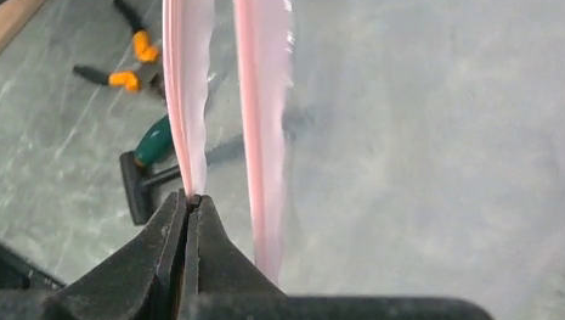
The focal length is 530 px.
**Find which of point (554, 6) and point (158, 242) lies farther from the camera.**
Point (554, 6).

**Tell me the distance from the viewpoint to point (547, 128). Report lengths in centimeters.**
About 39 cm.

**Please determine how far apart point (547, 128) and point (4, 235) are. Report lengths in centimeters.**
About 56 cm.

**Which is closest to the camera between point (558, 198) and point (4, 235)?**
Point (558, 198).

